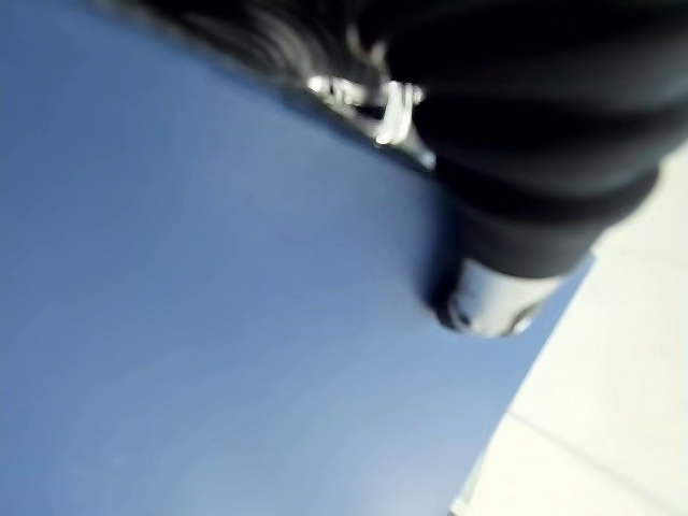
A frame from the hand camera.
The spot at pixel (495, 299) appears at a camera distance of 0.08 meters.
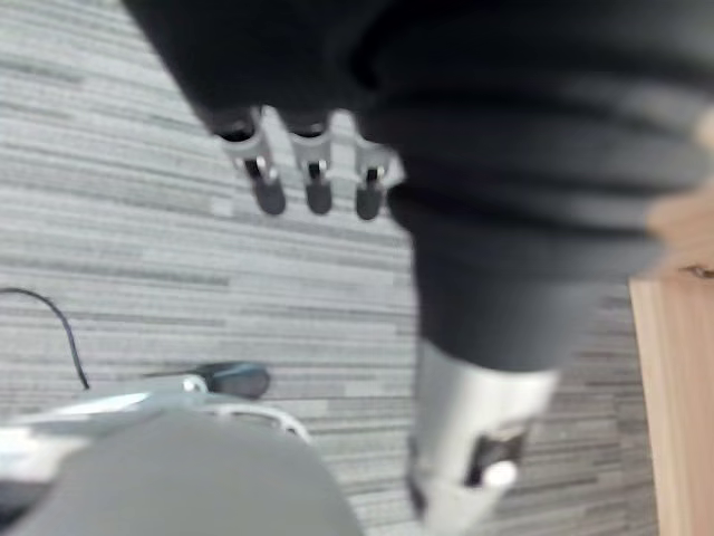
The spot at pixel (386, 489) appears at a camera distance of 0.65 meters.
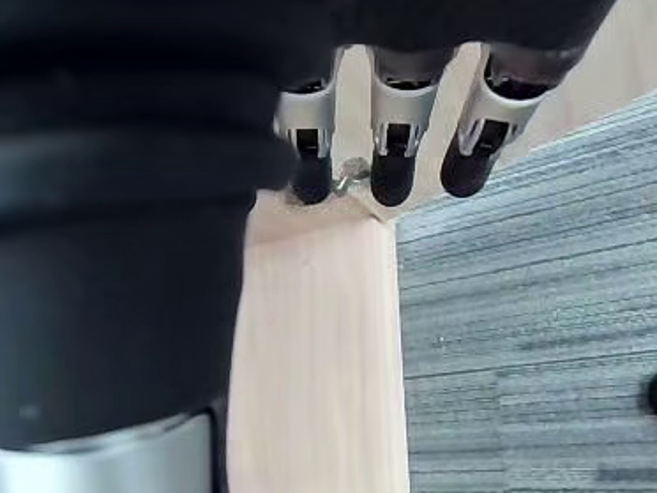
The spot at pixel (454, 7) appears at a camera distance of 0.08 meters.
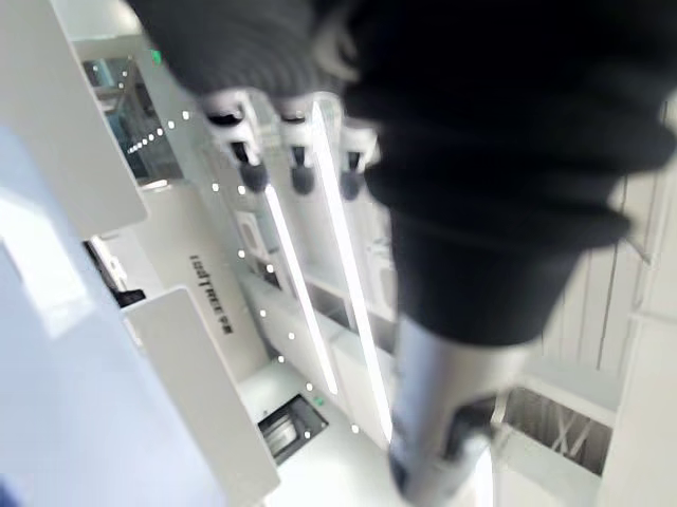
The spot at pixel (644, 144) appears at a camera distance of 0.04 meters.
